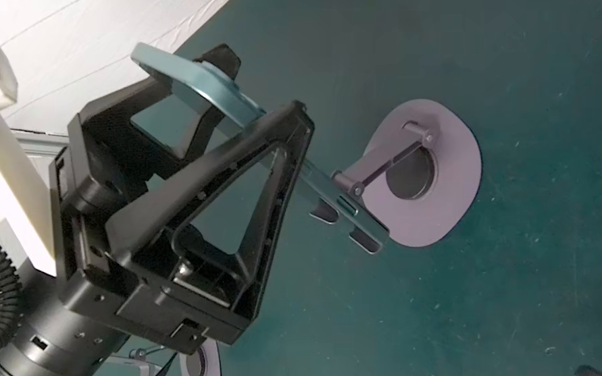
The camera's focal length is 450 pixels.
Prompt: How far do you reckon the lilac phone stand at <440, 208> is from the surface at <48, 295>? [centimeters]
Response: 21.7

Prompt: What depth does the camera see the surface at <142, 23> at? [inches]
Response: 20.2

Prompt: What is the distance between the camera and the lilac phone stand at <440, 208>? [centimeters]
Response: 28.4

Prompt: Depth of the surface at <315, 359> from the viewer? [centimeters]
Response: 35.4

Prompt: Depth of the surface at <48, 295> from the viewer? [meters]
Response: 0.177

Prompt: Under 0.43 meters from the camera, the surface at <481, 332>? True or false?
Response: true

